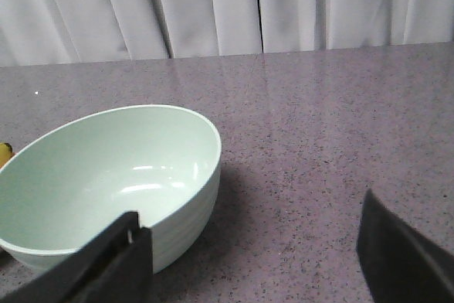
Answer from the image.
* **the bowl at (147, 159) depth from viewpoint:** 16.9 inches
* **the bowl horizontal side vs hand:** left
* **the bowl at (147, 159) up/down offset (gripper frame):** down by 4.3 inches
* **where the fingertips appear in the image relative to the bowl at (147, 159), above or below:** below
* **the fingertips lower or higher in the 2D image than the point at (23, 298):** higher
